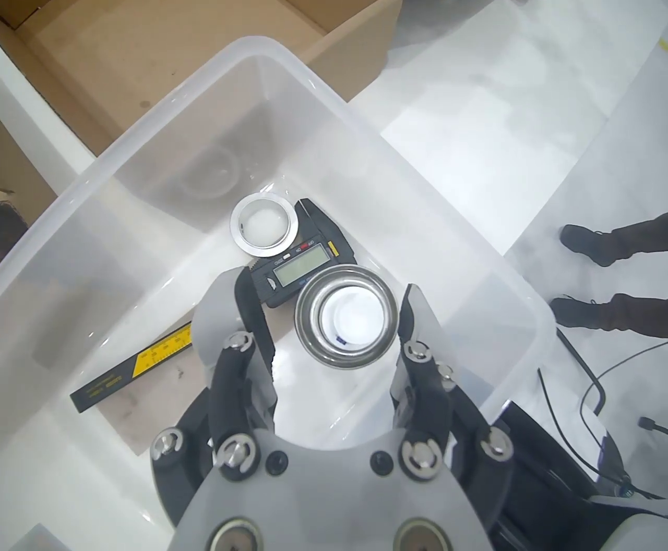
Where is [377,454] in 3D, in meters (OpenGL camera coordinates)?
(0.012, -0.042, -0.061)

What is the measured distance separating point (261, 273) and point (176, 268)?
0.07 meters

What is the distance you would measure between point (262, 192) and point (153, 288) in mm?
112

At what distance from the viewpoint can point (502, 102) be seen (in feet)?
0.73

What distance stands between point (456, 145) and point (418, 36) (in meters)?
0.12

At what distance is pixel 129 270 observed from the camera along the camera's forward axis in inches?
5.93

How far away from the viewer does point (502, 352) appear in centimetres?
11.8

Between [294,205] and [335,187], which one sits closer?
[335,187]

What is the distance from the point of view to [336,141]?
4.93 inches

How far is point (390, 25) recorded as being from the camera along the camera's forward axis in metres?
0.17

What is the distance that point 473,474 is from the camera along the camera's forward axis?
63 millimetres

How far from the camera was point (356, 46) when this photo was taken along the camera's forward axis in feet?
0.52

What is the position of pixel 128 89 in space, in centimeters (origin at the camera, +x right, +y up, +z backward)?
(-17.2, 16.9, -19.8)

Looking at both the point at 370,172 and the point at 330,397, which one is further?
the point at 330,397

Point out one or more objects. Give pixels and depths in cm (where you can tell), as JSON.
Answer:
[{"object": "black-and-yellow bar", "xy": [134, 366], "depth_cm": 17.5}, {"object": "smaller metal ring", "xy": [265, 224]}, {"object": "clear plastic bin", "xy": [157, 135]}, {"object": "large steel ring", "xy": [345, 323]}, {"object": "black digital caliper", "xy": [301, 268], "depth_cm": 18.1}]

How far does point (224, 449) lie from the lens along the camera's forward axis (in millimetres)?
61

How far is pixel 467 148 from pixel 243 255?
0.707ft

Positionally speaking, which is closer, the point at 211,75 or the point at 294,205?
the point at 211,75
